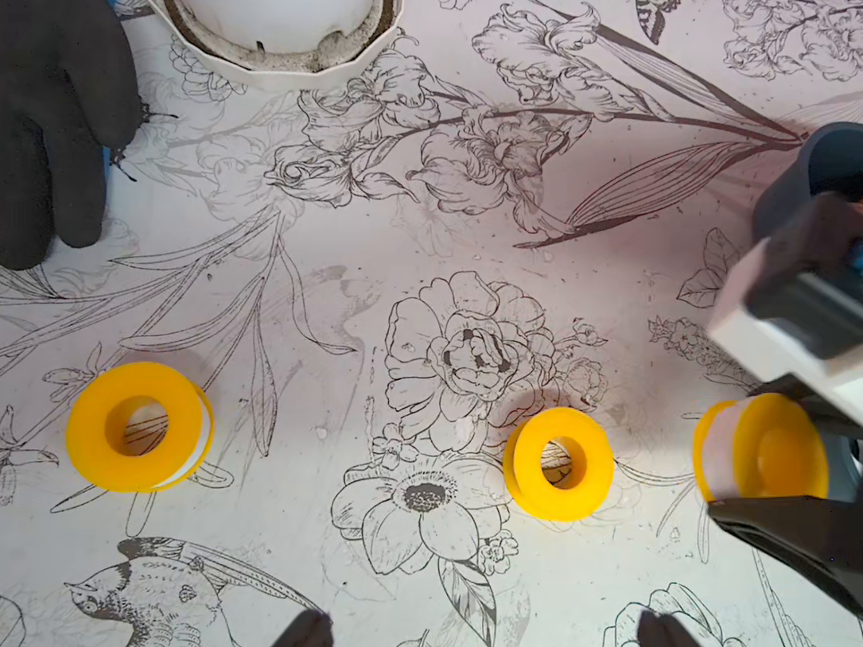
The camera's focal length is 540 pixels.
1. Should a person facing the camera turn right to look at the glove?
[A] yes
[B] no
[A]
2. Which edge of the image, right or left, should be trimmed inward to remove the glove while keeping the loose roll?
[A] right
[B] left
[B]
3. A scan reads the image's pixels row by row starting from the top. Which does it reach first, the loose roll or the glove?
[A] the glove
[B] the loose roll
[A]
